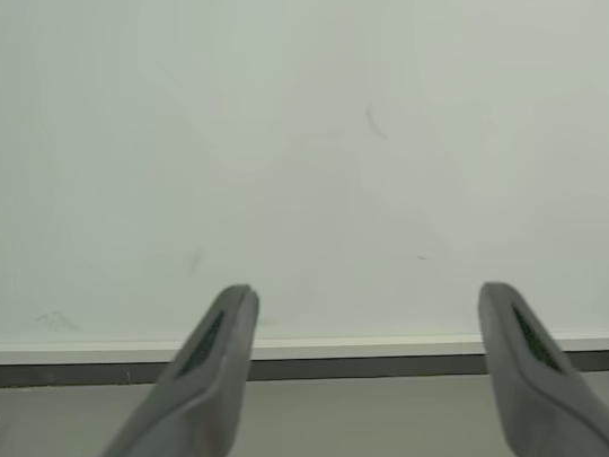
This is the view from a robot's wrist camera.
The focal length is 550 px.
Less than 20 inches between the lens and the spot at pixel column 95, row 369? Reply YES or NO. NO.
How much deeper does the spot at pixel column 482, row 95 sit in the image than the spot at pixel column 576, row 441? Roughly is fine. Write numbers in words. Twenty inches.
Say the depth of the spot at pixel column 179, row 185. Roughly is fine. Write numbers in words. Twenty-five inches.
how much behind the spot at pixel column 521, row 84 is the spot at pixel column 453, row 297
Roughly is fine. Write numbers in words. Six inches.
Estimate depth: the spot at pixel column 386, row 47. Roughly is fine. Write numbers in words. Twenty-two inches.
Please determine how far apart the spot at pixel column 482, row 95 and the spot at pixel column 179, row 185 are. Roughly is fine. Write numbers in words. Fourteen inches.
